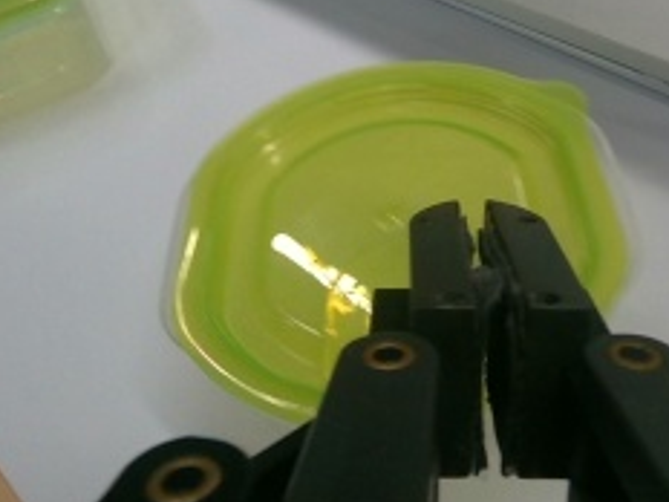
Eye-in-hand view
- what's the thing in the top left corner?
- It's part of a clear plastic container with a green top, cut off by the frame.
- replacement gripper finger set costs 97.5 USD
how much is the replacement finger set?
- It costs 97.5 USD.
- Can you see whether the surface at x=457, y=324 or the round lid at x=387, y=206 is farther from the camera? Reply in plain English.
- Probably the round lid at x=387, y=206.
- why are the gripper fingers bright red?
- They aren't red, the gripper fingers are black.
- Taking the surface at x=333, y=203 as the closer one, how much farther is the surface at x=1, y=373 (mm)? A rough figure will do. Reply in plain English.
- Approximately 45 mm.
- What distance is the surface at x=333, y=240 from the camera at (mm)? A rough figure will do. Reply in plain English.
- The surface at x=333, y=240 sits about 181 mm away.
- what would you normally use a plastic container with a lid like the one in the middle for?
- It's normally used for storing food and keeping it covered.
